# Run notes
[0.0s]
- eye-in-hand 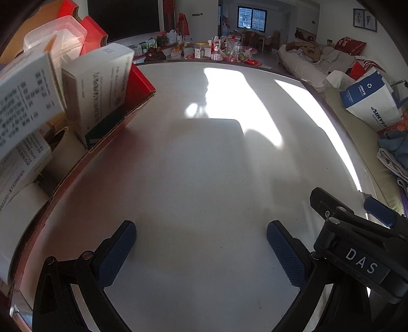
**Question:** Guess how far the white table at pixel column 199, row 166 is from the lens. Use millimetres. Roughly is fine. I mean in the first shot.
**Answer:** 153 mm

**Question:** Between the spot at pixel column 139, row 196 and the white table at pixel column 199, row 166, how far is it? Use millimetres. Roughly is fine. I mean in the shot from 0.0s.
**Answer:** 64 mm

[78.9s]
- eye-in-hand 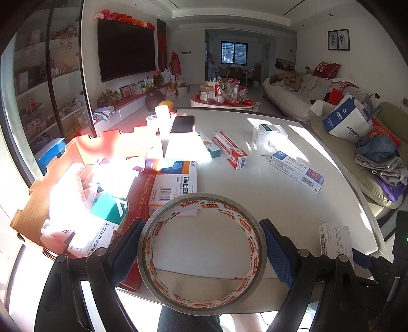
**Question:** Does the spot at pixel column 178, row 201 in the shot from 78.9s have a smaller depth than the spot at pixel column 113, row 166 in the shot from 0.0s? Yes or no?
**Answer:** yes

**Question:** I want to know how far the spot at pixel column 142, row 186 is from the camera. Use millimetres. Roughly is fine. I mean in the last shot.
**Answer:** 209 mm

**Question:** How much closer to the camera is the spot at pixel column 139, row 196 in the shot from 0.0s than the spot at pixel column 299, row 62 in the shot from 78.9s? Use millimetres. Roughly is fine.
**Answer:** 2442 mm

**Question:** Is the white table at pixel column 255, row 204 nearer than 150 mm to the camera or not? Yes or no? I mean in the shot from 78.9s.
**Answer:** no

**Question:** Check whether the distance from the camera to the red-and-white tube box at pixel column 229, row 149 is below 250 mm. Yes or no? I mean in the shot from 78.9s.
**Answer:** no

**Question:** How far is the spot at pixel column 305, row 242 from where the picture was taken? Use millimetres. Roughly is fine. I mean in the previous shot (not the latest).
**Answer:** 105 mm

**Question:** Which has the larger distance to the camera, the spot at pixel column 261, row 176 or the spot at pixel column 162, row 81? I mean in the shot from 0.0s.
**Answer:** the spot at pixel column 162, row 81

